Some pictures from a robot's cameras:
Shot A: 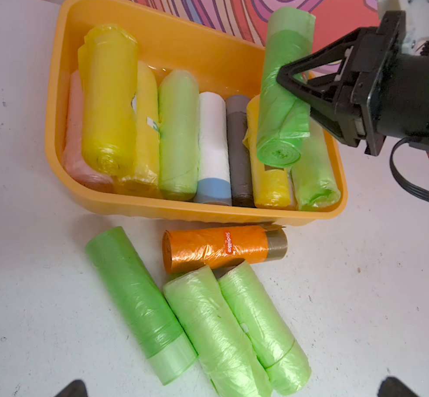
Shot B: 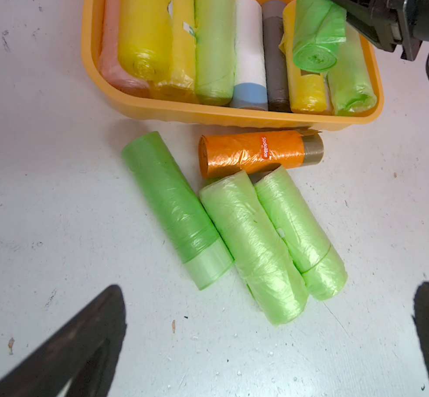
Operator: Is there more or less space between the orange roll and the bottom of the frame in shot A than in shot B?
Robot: less
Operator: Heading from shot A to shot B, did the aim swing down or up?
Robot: down
